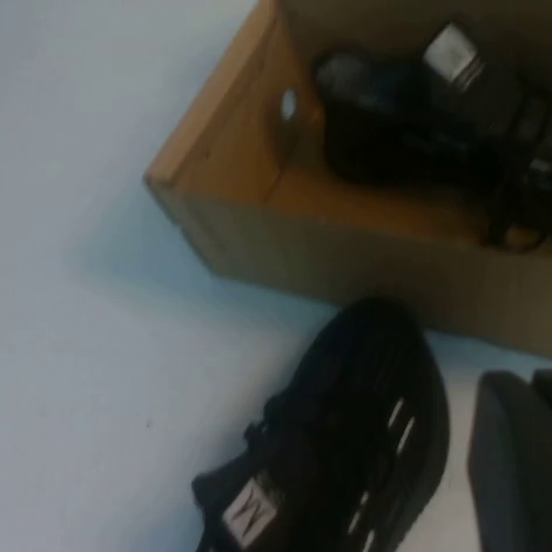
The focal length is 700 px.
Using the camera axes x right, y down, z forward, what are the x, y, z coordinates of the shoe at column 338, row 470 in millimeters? (48, 99, 389)
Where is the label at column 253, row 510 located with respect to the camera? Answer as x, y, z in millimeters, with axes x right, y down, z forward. (1, 116, 374)
